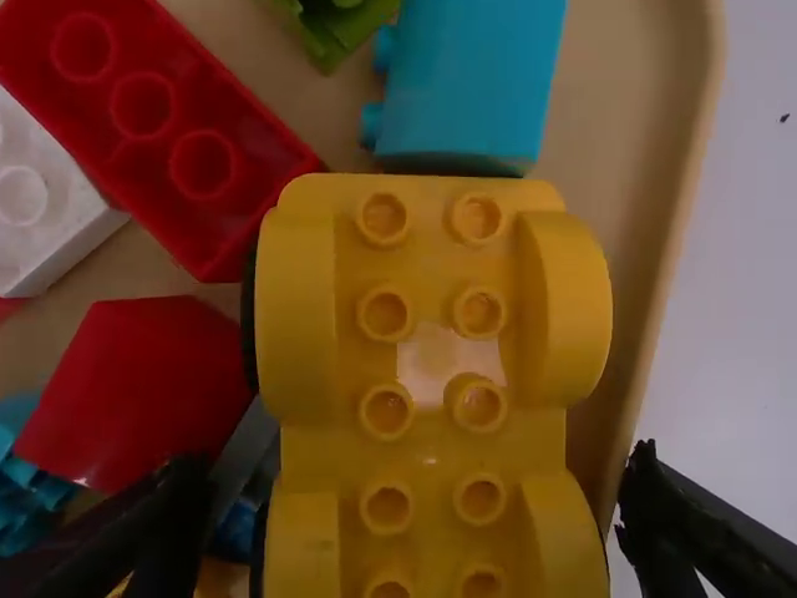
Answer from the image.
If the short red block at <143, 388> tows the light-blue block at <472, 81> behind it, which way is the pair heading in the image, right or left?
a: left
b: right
a: left
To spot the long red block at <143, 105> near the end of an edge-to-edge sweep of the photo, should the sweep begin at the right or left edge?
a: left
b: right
b: right
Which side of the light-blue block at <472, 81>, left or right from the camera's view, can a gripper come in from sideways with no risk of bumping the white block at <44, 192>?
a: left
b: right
b: right
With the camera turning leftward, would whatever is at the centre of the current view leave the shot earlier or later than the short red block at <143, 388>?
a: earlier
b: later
a: earlier
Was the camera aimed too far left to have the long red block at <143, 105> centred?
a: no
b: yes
a: no
